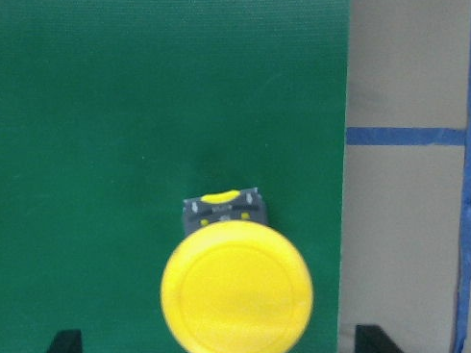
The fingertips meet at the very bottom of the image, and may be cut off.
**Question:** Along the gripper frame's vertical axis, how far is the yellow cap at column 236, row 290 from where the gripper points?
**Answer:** Target offset 2.4 cm up.

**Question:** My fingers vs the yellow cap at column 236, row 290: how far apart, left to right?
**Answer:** 0.5 cm to the right, more or less.

